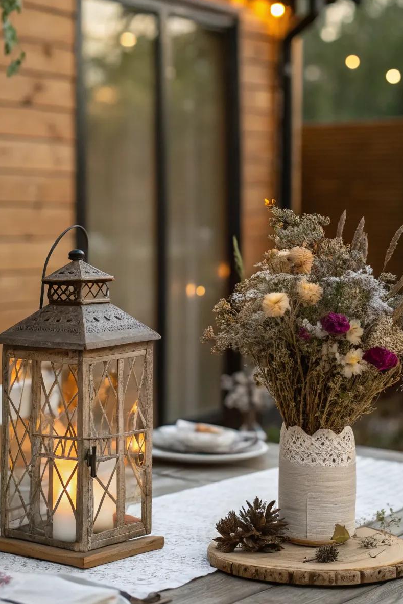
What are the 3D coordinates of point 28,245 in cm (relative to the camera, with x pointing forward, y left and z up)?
(371, 65, 21)

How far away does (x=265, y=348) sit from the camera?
1.50 metres

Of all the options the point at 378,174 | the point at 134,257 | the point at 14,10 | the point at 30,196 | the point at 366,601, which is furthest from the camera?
the point at 378,174

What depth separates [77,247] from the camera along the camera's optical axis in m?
3.97

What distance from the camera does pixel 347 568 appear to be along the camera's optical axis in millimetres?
1434

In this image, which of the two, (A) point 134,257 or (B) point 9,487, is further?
(A) point 134,257

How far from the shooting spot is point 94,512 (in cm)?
147

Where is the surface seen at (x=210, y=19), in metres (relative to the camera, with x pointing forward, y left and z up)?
(4.61, -0.04, 1.33)

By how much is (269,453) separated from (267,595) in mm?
985

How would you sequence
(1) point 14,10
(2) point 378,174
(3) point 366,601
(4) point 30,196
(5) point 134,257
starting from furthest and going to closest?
(2) point 378,174, (5) point 134,257, (4) point 30,196, (1) point 14,10, (3) point 366,601

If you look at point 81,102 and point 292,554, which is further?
point 81,102

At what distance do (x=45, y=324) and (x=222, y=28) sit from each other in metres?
3.52

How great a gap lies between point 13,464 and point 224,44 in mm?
3607

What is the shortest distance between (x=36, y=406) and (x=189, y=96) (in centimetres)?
339

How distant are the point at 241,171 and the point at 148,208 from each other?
23.8 inches

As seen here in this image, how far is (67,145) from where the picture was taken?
385 centimetres

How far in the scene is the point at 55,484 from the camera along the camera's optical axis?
1.47 metres

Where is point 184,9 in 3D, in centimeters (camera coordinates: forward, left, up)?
(448, 8, 133)

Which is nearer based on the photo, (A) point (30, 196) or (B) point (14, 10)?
(B) point (14, 10)

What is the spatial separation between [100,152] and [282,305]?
115 inches

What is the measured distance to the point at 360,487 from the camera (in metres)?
1.99

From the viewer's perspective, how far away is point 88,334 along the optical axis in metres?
1.44

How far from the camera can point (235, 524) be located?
5.01 ft
